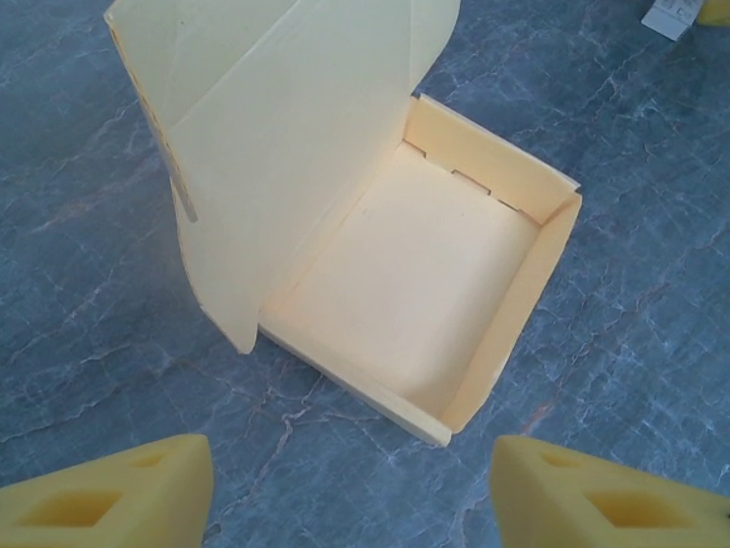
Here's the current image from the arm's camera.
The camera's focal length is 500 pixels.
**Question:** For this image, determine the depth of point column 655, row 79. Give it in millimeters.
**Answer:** About 362 millimeters from the camera.

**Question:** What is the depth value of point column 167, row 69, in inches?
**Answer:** Point column 167, row 69 sits about 4.2 inches away.

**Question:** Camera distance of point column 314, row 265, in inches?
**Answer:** The camera is 10.6 inches from point column 314, row 265.

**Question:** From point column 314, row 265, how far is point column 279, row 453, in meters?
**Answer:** Straight line: 0.098 meters.

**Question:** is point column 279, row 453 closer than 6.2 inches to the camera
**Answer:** no

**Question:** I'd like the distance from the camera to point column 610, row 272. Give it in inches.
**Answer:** It's 11.7 inches away.

